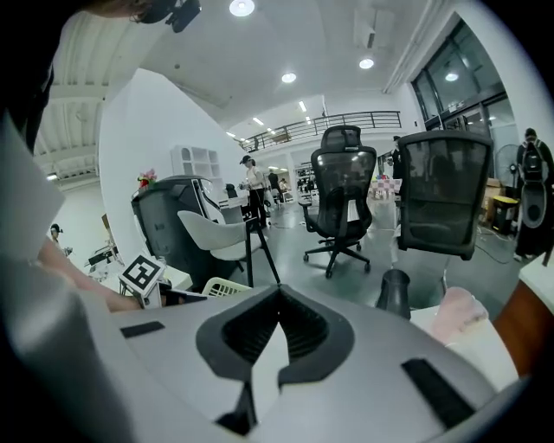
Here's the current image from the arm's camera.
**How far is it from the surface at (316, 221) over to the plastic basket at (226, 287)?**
approx. 956 millimeters

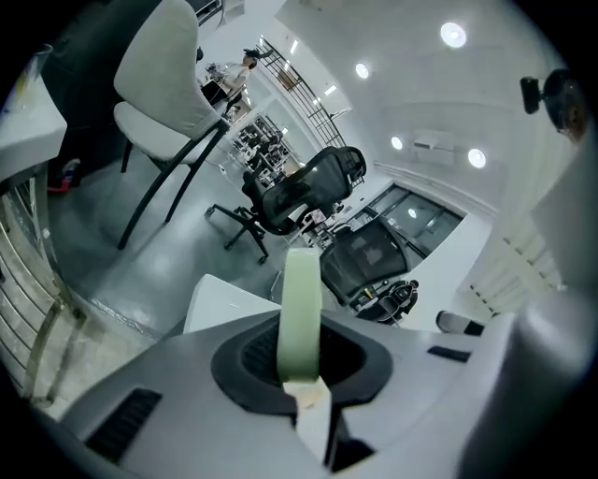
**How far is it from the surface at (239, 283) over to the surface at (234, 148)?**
approx. 4959 millimeters

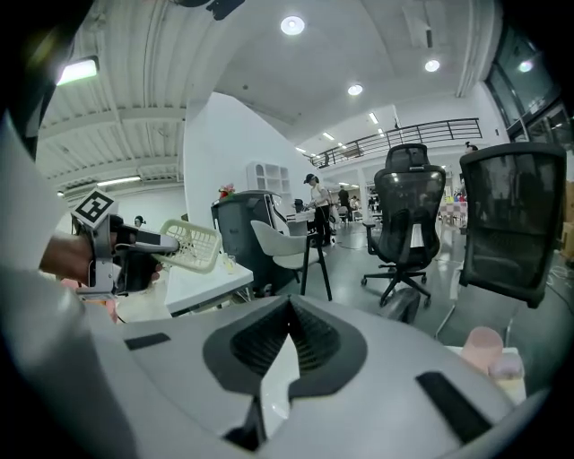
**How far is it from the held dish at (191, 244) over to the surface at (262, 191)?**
approx. 1211 millimeters

